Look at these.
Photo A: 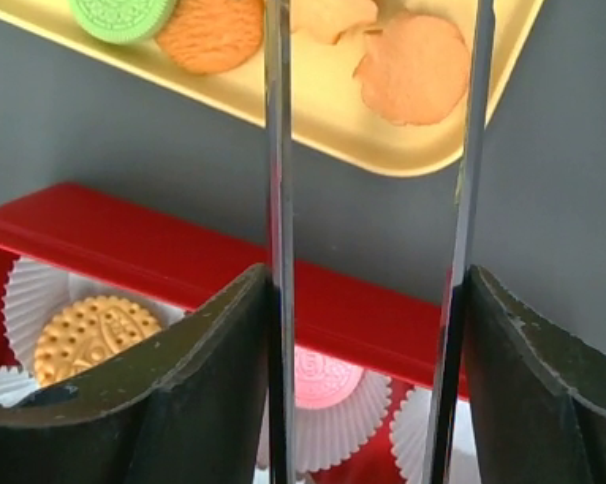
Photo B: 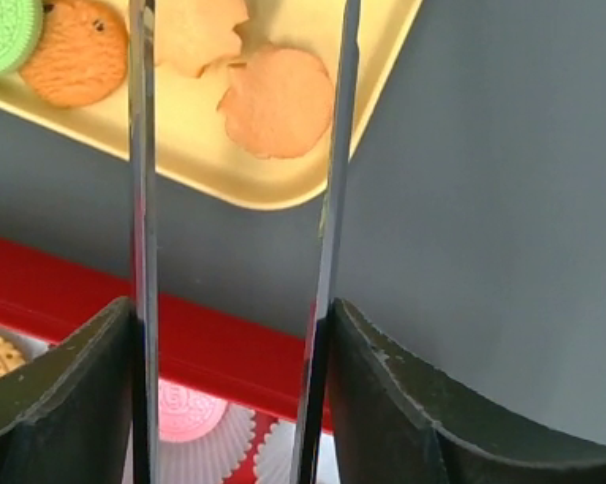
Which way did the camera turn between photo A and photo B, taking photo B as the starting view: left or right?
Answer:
Left.
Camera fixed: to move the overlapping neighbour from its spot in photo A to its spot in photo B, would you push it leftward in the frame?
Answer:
Yes.
